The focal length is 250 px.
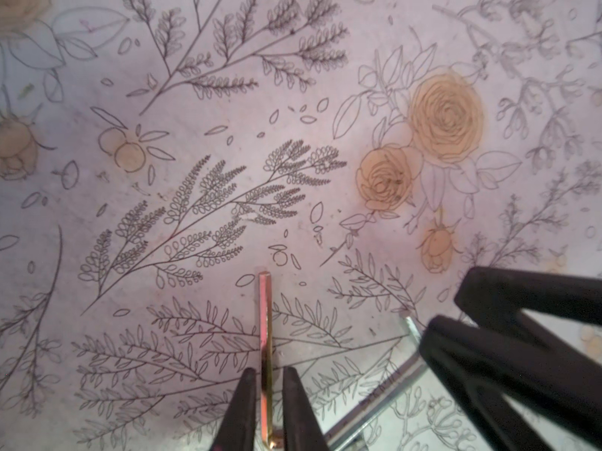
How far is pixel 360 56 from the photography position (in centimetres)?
11.4

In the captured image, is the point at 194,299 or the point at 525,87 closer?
the point at 194,299

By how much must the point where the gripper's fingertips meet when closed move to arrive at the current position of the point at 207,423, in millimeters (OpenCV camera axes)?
(-25, 19, 2)

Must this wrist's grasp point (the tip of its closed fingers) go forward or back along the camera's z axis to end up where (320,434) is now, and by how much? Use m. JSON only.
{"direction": "back", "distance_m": 0.028}

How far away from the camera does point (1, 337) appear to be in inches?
2.92

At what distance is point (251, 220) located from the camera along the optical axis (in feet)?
0.327

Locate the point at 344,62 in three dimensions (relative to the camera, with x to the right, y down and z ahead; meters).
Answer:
(0.017, -0.064, 0.112)

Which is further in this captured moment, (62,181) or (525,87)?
(525,87)

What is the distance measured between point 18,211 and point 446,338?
0.142m

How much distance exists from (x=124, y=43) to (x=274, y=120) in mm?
60

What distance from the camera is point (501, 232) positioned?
134 millimetres

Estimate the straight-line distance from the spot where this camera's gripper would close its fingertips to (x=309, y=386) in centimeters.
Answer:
2.3

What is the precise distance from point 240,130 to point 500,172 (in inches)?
4.90

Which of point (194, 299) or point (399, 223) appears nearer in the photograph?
point (194, 299)

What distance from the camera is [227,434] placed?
6.0 cm

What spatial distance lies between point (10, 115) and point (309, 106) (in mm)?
108

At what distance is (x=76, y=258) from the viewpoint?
0.082 metres

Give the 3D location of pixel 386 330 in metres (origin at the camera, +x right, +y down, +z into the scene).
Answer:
(0.037, 0.044, 0.116)

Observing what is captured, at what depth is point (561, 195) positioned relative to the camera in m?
0.145

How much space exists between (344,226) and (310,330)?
0.143 feet

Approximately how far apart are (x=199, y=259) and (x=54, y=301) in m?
0.052

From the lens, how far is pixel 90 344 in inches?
3.24

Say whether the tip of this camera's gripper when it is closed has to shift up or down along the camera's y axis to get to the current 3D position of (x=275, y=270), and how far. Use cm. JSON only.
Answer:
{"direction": "up", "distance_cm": 3.7}

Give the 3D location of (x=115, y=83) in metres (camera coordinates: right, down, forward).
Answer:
(-0.068, -0.049, 0.087)

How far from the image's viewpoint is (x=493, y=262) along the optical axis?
133 millimetres
